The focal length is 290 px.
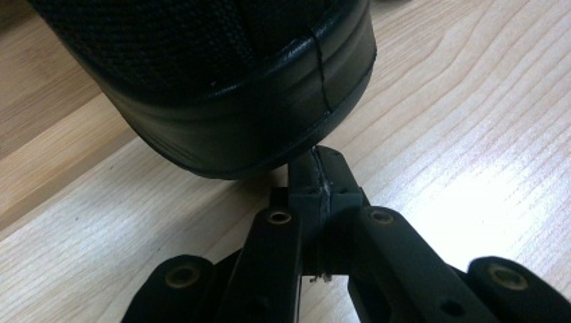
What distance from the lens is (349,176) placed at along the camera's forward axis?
85 millimetres

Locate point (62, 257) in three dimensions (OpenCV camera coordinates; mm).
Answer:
(-91, 39, 118)

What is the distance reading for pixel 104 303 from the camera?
11.5cm

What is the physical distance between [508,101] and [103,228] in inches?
7.28

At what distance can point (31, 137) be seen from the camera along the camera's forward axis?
12.4 centimetres

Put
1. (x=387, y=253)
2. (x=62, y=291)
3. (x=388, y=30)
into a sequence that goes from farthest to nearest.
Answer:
(x=388, y=30)
(x=62, y=291)
(x=387, y=253)

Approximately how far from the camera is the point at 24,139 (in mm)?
124

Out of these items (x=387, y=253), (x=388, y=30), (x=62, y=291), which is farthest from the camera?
(x=388, y=30)

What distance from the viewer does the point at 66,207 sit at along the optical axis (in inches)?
4.82

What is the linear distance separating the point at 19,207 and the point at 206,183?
7.5 cm

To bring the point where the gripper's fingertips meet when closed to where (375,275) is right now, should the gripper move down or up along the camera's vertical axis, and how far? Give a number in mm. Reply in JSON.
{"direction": "down", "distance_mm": 17}

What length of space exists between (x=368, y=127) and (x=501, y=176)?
0.060 meters

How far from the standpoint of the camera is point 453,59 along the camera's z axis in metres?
0.135

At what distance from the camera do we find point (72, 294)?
4.55 inches

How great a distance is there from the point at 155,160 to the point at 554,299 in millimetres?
130

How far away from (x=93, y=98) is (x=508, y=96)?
18.2cm

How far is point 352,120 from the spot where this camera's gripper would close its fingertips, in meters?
0.036

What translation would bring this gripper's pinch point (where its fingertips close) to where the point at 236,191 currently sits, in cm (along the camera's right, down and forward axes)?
(-3.0, 0.5, 1.0)

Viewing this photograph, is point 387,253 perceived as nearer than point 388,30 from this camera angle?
Yes

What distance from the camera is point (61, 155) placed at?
0.117 meters

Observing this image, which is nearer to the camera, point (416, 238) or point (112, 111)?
point (416, 238)

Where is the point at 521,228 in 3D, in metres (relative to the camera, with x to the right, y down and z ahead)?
(0.098, 0.027, 0.120)

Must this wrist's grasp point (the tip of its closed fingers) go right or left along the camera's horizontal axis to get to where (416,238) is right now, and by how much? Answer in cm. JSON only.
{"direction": "right", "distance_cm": 2.0}

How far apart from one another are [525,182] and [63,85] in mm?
205

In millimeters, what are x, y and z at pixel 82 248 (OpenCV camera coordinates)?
(-83, 36, 119)

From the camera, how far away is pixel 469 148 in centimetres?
12.6
